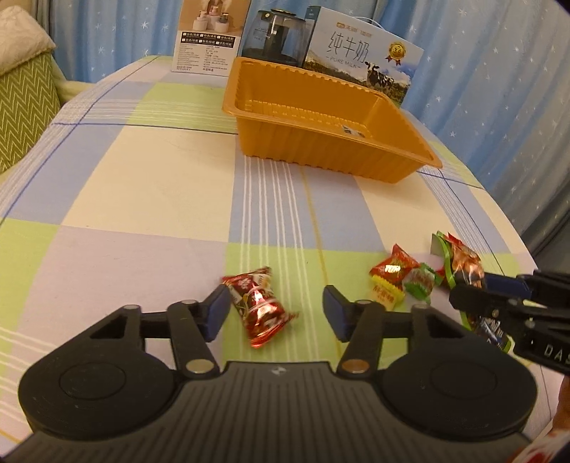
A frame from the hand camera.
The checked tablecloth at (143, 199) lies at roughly 21.1 centimeters from the camera.
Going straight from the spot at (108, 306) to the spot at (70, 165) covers 17.8 centimeters.
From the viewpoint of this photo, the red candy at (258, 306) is 15.5 centimeters away.
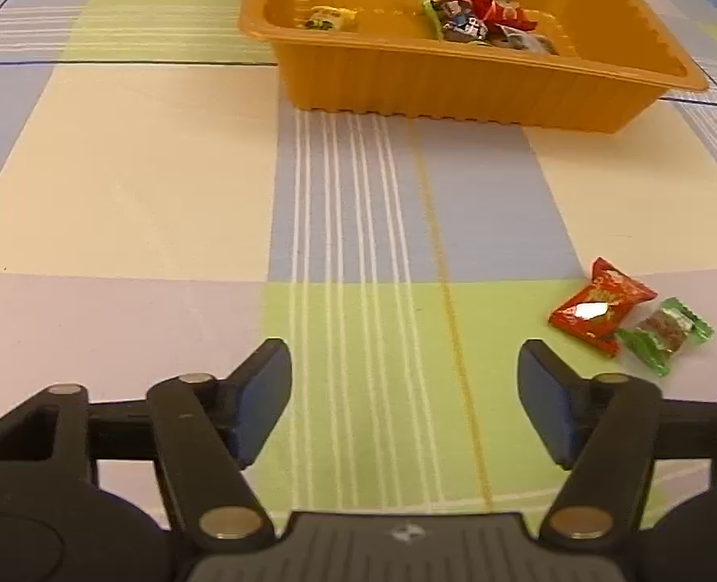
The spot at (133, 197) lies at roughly 27.2 centimeters from the camera.
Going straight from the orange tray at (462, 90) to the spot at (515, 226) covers 8.5 centimeters.
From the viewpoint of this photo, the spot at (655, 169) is 34.0 centimeters away.
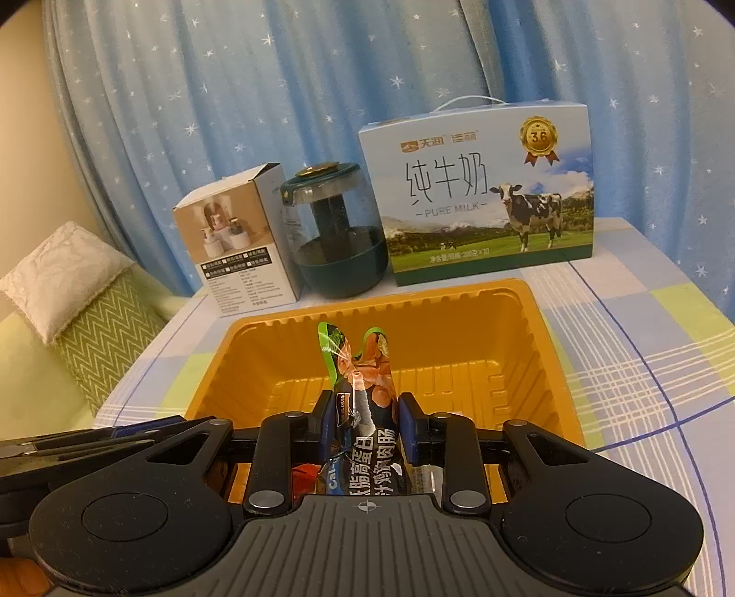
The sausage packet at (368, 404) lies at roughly 13.1 centimeters from the camera.
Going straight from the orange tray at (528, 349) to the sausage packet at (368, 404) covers 14.2 centimeters.
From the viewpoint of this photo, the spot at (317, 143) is 66.8 centimeters away.
